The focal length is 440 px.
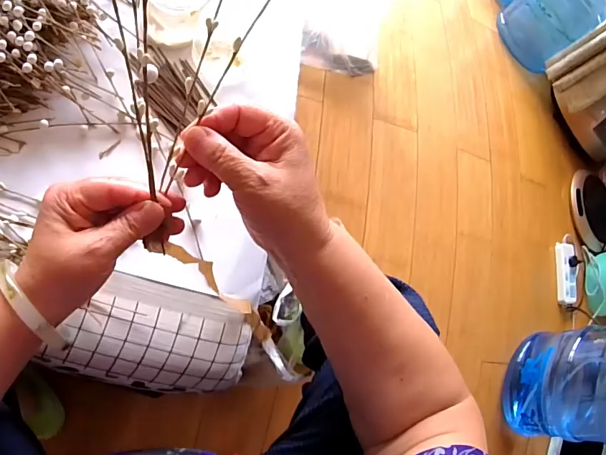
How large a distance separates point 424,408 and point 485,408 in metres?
0.789

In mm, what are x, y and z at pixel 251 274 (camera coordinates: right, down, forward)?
(-49, 46, 428)

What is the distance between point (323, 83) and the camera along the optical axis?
0.982m

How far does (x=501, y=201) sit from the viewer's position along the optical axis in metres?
1.112

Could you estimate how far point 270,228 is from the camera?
0.288 m

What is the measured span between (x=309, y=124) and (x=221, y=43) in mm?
494

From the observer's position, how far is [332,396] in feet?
1.288

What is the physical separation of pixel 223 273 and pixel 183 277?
4.1 centimetres

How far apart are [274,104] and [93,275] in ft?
0.945

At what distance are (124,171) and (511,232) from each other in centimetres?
103.3

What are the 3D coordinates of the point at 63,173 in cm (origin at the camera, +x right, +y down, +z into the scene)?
(-22.1, -4.9, 36.6)

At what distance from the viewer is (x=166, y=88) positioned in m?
0.422

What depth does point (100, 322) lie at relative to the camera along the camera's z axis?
34.9cm

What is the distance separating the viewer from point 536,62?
132.8 cm

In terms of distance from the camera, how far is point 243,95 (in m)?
0.456

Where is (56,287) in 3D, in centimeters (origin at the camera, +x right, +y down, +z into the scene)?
(-15.0, 4.0, 23.9)

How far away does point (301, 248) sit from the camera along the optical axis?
0.962 feet
